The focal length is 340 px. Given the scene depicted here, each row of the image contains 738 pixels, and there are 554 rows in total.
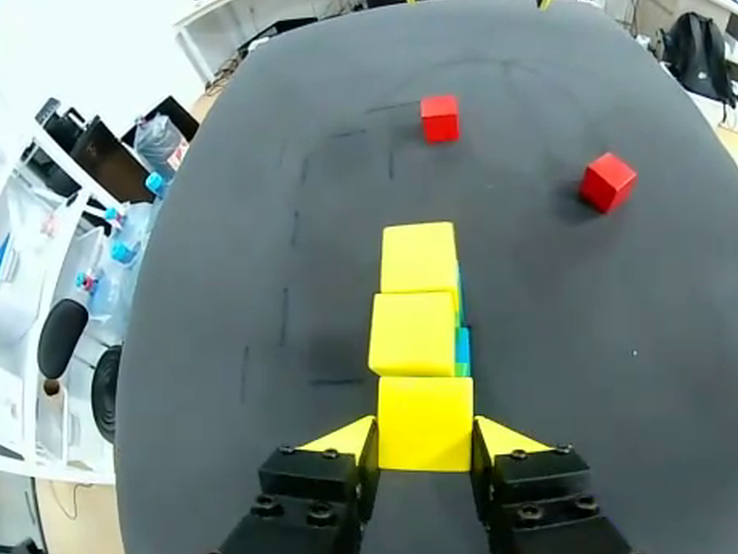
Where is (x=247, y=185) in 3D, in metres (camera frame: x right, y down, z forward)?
(-0.128, -0.095, 0.328)

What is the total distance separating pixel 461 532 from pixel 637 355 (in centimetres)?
15.9

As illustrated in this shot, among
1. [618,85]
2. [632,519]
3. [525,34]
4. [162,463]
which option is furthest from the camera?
[525,34]

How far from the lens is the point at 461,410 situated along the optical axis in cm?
10.1

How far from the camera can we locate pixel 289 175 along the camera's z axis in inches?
12.39

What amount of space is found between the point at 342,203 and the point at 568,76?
29.9 centimetres

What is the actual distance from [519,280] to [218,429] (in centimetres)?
24.7

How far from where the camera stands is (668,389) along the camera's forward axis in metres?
0.146

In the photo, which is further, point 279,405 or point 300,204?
point 300,204

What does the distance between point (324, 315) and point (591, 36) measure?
1.733 feet

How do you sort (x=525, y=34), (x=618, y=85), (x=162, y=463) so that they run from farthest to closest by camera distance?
(x=525, y=34), (x=618, y=85), (x=162, y=463)

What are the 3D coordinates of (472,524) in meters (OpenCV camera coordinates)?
(0.055, 0.145, 0.153)

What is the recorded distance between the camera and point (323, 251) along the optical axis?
0.862 ft

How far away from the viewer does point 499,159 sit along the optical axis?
25.7 cm

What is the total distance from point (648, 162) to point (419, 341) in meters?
0.285

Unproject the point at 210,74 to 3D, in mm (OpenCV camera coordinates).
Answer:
(-1395, -1679, 2246)

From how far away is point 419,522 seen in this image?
162mm

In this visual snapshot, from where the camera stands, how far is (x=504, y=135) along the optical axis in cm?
26.7

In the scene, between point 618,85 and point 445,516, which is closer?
point 445,516

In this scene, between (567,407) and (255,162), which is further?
(255,162)

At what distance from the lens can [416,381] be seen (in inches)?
4.41

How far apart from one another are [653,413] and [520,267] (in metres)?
0.138

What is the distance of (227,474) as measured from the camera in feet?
0.677
